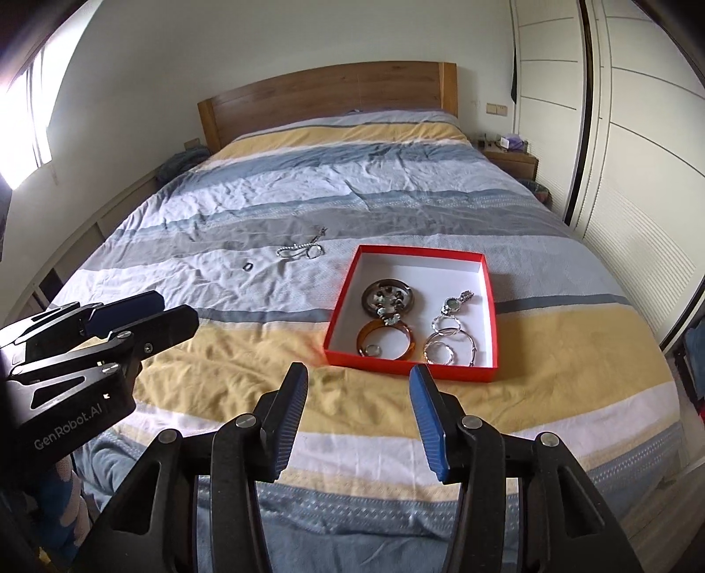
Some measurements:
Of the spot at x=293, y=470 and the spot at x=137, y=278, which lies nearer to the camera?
the spot at x=293, y=470

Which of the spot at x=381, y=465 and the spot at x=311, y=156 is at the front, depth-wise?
the spot at x=381, y=465

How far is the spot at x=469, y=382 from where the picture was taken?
29.0 cm

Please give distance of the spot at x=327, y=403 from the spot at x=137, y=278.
61.1 cm

